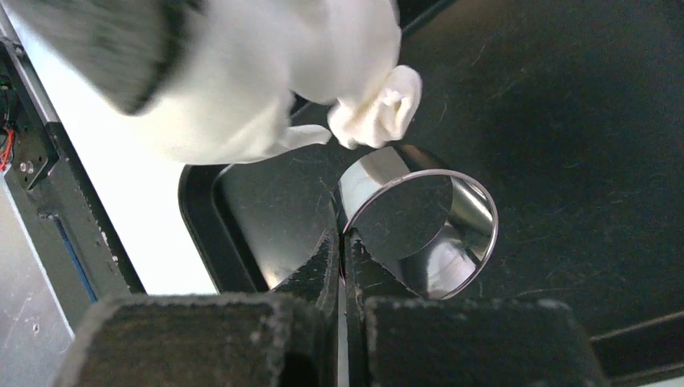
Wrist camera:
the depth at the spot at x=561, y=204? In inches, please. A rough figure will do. 8 in
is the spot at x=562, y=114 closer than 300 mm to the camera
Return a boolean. true
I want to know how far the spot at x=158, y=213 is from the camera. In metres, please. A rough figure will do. 0.33 m
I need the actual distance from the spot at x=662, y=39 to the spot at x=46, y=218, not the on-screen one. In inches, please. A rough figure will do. 22 in
